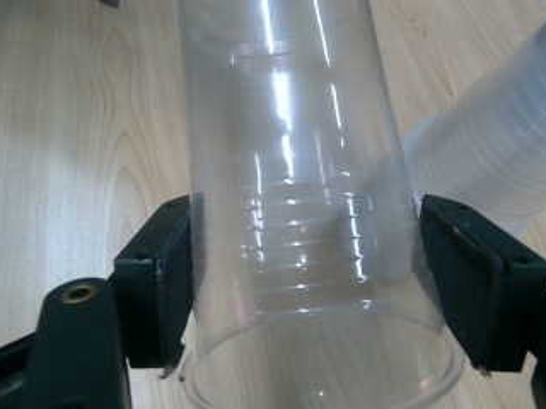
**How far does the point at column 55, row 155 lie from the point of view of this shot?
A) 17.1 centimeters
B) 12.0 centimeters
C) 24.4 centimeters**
C

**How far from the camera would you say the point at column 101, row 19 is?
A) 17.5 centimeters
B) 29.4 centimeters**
B

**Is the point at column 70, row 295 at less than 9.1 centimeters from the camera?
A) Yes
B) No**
A

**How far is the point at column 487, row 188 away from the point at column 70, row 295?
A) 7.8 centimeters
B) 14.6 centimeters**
B

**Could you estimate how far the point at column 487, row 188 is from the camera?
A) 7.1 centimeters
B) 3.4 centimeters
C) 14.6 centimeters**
C

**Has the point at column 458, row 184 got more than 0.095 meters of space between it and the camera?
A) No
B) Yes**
B

